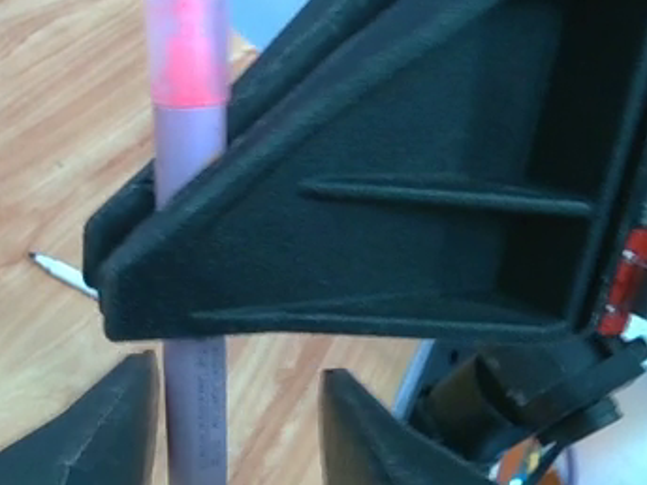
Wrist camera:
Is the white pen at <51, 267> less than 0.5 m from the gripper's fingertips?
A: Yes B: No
A: Yes
